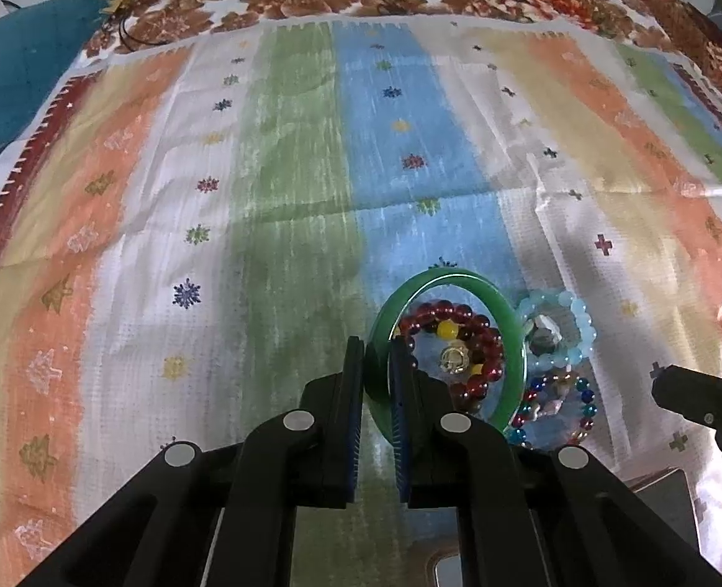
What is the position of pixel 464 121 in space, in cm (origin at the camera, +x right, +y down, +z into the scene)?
(10.6, -17.5, 35.3)

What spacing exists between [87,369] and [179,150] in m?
0.232

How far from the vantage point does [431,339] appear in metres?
0.248

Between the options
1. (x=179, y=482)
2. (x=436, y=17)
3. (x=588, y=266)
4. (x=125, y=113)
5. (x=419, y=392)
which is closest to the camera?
(x=179, y=482)

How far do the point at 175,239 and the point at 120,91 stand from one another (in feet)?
1.107

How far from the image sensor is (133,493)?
5.6 centimetres

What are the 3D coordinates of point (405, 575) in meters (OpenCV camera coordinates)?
(0.023, 0.159, 0.170)

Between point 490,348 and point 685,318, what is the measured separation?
19.2cm

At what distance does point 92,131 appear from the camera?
36.9cm

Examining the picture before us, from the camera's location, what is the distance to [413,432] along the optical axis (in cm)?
7.8

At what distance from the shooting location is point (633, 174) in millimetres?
317

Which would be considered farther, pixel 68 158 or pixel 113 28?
pixel 113 28

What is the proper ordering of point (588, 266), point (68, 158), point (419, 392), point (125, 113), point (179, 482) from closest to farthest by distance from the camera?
1. point (179, 482)
2. point (419, 392)
3. point (588, 266)
4. point (68, 158)
5. point (125, 113)

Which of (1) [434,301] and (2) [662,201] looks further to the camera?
(2) [662,201]

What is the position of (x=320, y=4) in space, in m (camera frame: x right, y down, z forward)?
(-0.077, -0.498, 0.522)

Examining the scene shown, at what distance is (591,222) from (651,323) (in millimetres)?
103

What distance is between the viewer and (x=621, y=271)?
10.24 inches

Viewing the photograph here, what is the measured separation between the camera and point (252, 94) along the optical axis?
0.380 metres

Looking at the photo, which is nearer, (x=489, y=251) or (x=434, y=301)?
(x=434, y=301)

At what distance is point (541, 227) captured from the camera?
283mm

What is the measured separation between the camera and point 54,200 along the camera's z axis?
313mm

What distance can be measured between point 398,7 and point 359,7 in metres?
0.068

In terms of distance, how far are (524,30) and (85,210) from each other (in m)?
0.694
